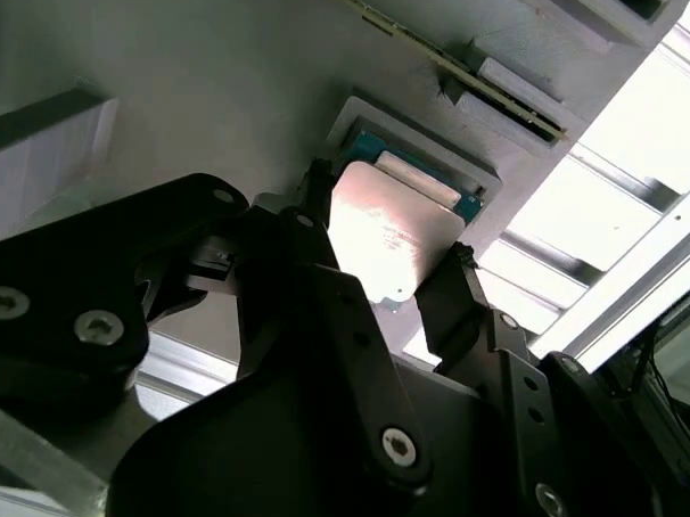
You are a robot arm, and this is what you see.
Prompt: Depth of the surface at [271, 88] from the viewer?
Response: around 146 mm

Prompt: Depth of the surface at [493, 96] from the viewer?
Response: around 120 mm

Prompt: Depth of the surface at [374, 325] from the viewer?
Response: around 84 mm

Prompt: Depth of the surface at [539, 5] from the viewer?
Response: around 128 mm

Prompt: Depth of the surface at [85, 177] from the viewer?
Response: around 162 mm

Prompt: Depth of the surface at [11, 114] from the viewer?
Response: around 122 mm

